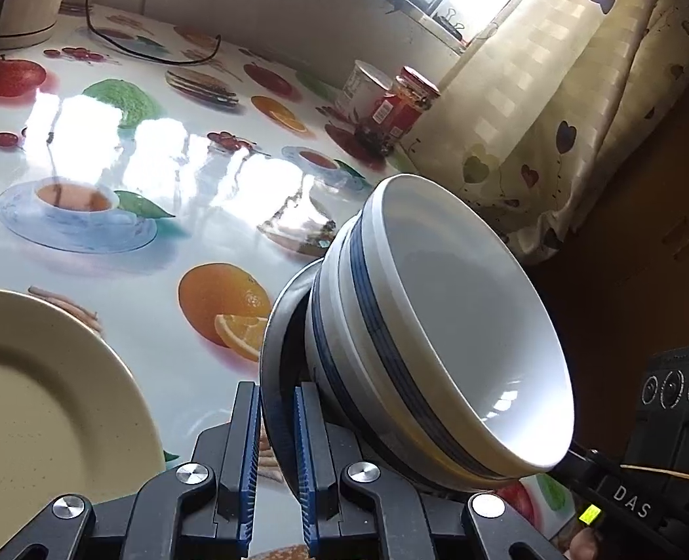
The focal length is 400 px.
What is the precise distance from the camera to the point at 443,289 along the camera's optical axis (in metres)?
0.166

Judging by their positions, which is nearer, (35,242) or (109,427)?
(109,427)

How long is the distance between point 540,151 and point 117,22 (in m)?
0.800

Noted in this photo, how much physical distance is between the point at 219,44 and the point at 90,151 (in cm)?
39.7

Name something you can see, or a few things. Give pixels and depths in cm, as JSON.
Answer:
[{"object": "small grey plate", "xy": [278, 351], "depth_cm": 12.5}, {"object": "round table", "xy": [160, 166], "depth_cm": 28.3}, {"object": "red-lidded jar", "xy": [403, 107], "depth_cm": 51.7}]

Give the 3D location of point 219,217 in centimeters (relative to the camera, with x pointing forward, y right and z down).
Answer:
(29.1, -9.3, -4.8)

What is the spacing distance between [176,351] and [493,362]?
16.2 cm

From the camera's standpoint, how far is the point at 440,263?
165 mm

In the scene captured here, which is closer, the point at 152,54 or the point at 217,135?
the point at 217,135

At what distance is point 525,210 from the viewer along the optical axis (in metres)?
0.786

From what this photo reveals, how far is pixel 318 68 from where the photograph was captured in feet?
2.210

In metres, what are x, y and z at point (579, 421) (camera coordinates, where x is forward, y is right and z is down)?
(0.951, 0.683, 0.382)

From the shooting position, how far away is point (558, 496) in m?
0.352

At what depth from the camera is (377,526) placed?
6.4cm

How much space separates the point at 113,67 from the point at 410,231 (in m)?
0.378

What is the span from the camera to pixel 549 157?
0.729 meters

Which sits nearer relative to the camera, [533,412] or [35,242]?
[533,412]

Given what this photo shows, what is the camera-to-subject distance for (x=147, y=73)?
360 millimetres
